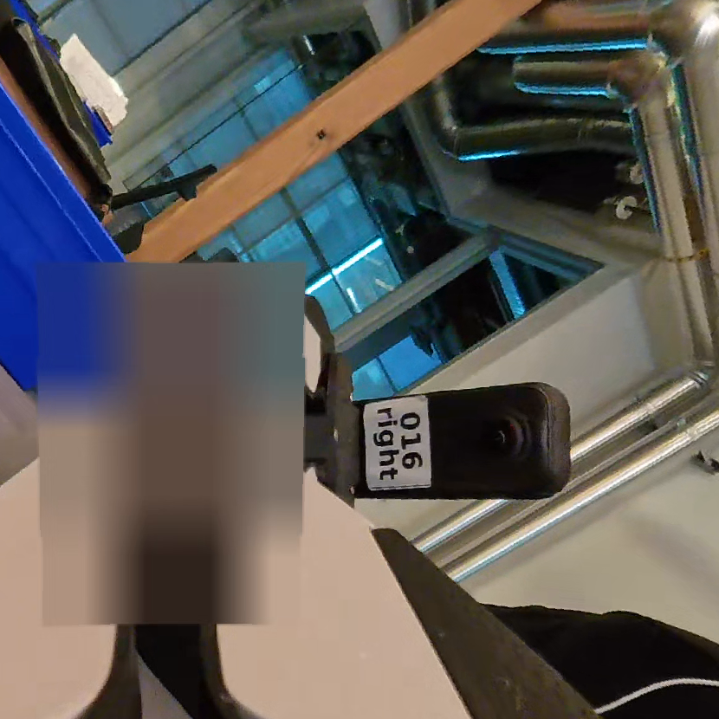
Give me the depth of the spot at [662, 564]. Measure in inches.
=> 124.3
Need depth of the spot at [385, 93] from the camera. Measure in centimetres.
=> 304.1
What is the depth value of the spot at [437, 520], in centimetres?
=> 358.4
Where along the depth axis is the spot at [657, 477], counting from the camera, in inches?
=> 136.8
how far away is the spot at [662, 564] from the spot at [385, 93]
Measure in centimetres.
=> 219.7
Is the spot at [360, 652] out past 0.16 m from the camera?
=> No
